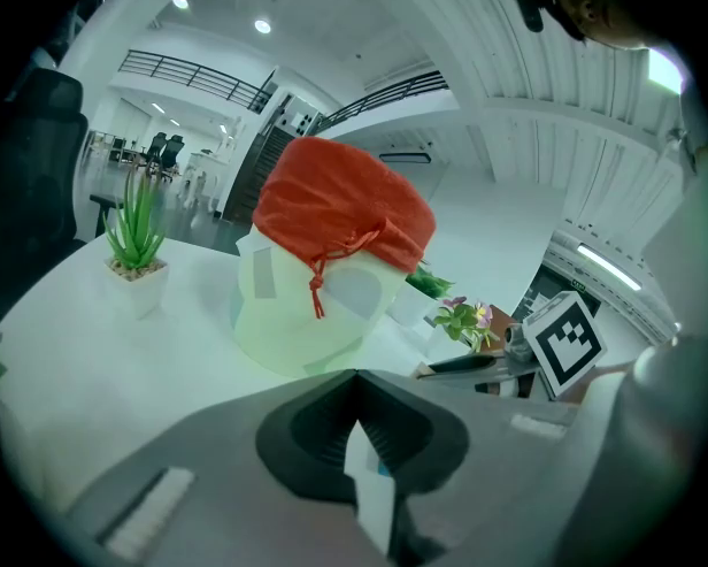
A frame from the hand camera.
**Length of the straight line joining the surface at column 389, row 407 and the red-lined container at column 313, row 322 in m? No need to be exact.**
0.08

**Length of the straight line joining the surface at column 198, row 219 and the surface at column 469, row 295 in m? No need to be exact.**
3.70

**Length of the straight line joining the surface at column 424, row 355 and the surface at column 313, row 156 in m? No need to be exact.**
0.36

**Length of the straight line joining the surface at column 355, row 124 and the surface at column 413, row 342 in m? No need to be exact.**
3.68

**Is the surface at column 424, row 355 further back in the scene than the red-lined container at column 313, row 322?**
yes

